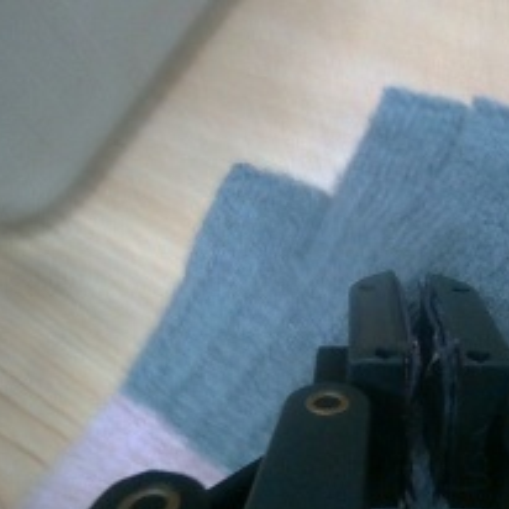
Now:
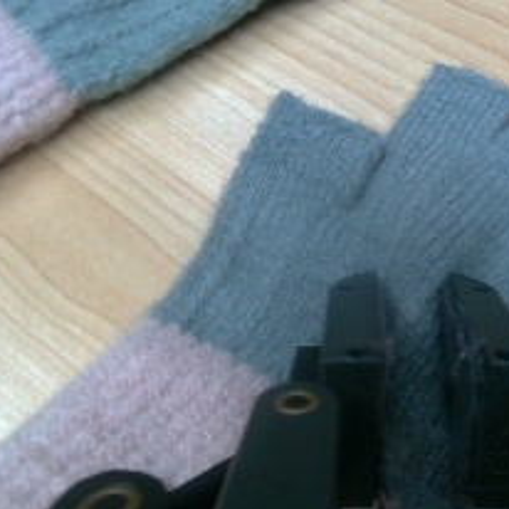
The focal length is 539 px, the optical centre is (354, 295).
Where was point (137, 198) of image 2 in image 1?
out of view
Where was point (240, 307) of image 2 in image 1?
moved
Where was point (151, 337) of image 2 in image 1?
moved
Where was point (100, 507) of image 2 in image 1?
on the gripper
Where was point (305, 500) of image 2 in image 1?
on the gripper
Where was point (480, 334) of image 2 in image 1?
on the gripper
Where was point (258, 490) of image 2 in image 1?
on the gripper
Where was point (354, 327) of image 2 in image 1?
on the gripper
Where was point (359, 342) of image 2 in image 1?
on the gripper
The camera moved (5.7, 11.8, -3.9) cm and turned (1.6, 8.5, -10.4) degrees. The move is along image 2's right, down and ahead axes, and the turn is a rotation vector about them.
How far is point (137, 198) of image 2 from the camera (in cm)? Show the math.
Match in image 1: out of view, so can't triangulate
Depth by eye ≈ 13.2 cm
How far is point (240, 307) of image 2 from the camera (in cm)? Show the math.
Match in image 1: it moved, so can't triangulate
Depth by eye ≈ 10.2 cm
